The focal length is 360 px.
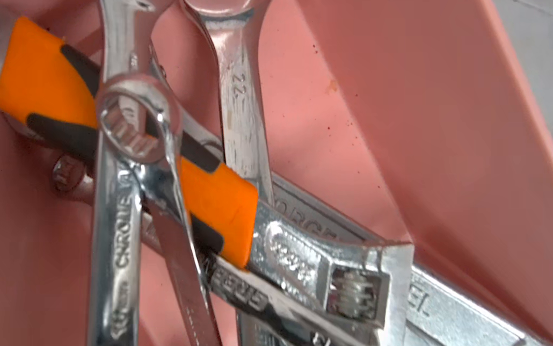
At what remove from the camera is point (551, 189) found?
0.368 feet

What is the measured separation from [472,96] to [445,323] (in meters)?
0.07

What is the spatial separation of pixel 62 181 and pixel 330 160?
0.398 ft

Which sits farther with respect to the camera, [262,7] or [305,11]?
[305,11]

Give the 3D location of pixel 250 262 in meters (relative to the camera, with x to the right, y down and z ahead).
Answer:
(-0.009, 0.027, 0.115)

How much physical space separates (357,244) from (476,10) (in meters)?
0.07

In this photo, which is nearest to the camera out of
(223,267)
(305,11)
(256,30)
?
(223,267)

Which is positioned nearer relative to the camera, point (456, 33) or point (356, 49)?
point (456, 33)

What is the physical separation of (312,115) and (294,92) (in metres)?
0.01

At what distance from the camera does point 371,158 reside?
18.7cm

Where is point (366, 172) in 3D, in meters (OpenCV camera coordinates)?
(0.043, 0.000, 0.187)

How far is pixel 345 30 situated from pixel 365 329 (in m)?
0.11

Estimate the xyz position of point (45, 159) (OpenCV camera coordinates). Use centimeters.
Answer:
(-9.8, -0.5, 14.1)

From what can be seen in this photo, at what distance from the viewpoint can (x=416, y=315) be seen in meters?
0.13

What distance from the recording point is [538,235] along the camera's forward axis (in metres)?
0.12

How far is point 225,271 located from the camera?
110 mm

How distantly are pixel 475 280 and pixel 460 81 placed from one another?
0.289 feet

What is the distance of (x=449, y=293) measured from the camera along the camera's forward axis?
13.5 cm

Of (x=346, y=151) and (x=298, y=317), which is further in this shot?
(x=346, y=151)

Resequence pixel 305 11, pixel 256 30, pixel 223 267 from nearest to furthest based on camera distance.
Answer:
pixel 223 267, pixel 256 30, pixel 305 11

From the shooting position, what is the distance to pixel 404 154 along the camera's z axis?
16.8 cm

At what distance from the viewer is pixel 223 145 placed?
127 mm

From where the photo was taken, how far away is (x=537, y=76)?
0.21 meters
